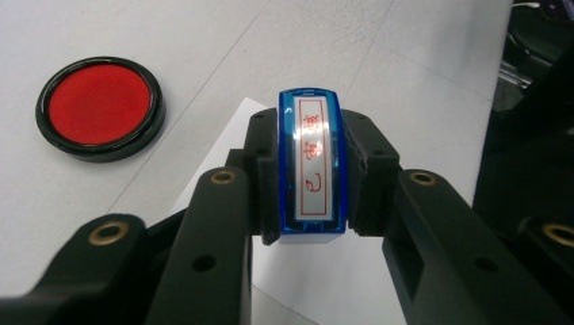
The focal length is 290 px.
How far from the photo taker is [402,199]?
73mm

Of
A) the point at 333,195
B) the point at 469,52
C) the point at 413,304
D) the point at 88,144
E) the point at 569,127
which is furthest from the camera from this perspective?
the point at 569,127

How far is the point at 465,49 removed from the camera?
25.1cm

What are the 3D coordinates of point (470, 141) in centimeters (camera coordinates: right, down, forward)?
(13.5, -1.5, 21.3)

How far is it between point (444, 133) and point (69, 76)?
0.823 ft

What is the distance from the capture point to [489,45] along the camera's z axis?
0.847ft

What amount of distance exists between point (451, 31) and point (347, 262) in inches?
8.85

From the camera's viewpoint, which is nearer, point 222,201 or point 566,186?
point 222,201

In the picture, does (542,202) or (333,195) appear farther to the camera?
(542,202)

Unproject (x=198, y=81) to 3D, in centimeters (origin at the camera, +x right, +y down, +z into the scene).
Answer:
(-5.9, -5.4, 19.9)

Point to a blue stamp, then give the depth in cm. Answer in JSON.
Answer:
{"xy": [313, 165], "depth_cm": 9.3}

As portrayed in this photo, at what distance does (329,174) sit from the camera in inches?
3.67

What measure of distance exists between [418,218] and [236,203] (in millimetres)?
41

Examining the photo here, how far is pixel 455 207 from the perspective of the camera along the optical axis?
0.066 m

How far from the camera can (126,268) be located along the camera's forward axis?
5.3 centimetres

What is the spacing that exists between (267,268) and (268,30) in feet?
0.570

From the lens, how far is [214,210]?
0.065 m

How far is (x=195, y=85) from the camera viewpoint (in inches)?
7.77
